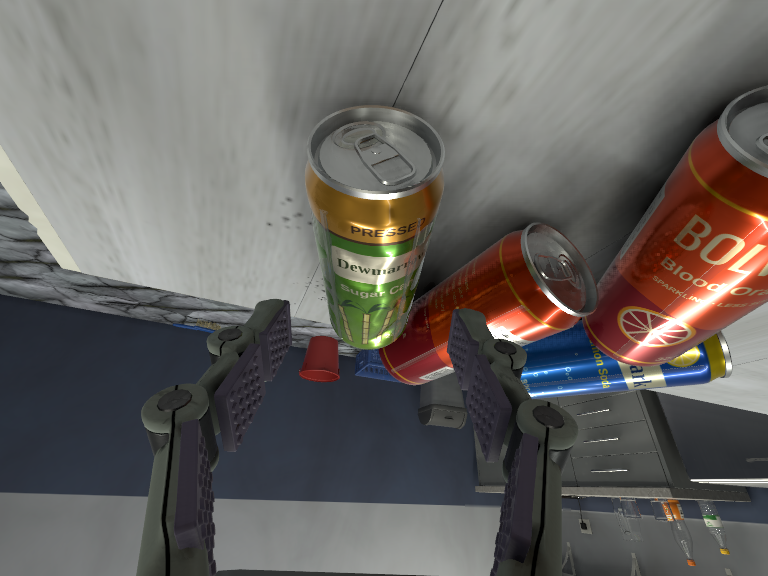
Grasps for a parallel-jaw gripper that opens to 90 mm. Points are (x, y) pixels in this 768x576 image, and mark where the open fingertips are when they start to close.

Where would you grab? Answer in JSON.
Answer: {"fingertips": [[306, 244], [439, 253]]}

